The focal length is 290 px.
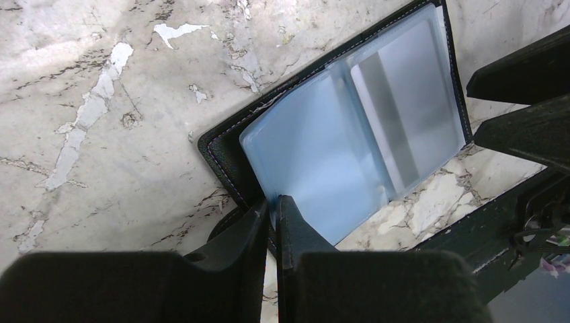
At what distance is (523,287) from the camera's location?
333mm

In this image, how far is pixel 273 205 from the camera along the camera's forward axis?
0.14 metres

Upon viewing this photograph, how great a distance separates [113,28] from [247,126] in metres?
0.06

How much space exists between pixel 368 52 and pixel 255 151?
77 millimetres

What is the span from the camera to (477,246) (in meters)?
0.27

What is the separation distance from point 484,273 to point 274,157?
27.1cm

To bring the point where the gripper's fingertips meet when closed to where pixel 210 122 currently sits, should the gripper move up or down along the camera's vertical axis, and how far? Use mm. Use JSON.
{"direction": "up", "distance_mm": 38}

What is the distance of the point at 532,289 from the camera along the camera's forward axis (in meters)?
0.34

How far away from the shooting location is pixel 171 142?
0.13 metres

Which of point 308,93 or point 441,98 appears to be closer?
point 308,93

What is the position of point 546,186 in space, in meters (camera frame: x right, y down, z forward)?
(0.257, 0.021, 0.286)

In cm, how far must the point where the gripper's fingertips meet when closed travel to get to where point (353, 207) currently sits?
5.2

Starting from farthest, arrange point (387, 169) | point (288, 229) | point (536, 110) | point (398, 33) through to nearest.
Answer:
point (387, 169) > point (398, 33) > point (536, 110) > point (288, 229)

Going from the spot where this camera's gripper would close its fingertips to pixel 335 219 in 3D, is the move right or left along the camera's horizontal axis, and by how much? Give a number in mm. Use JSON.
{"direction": "right", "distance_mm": 35}

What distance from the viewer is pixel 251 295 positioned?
76mm

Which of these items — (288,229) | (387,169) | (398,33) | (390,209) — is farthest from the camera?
(390,209)

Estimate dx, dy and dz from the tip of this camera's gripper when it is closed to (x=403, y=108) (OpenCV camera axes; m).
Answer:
(0.074, -0.051, 0.019)

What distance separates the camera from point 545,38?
0.14 meters

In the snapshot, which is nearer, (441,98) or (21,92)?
(21,92)

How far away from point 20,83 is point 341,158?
13.8cm

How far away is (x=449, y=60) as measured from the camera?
0.582 feet

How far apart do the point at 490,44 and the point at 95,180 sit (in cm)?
25.5

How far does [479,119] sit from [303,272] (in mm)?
242

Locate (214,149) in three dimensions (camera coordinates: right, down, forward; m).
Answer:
(-0.034, -0.007, 0.134)

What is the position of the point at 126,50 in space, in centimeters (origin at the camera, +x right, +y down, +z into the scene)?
(-6.2, -4.4, 11.1)

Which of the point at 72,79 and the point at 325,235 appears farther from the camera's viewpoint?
the point at 325,235

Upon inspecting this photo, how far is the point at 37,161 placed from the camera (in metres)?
0.11
